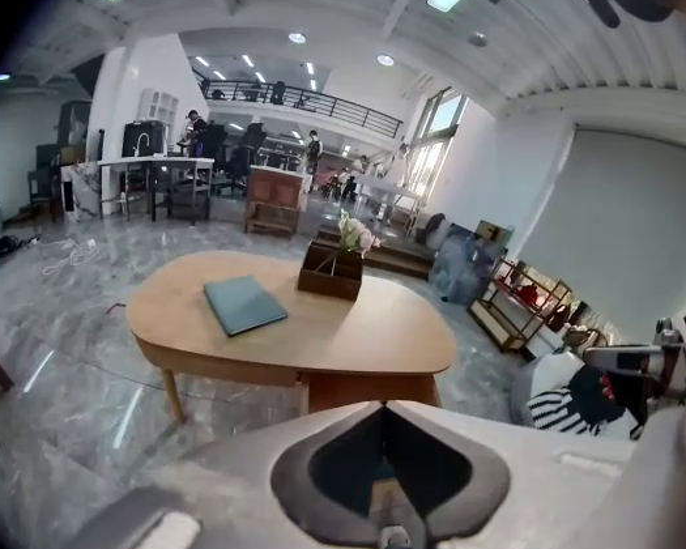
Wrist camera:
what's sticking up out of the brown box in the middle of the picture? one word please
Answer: flowers
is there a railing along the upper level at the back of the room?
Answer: yes, there is
depth of the table near [348, 335]
In m, please. Leave out the unit.
Answer: 0.5
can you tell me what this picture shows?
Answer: a fisheye view of a big open workspace with a rounded wooden table up front holding a teal folder and a brown box with flowers, and people and desks in the background.
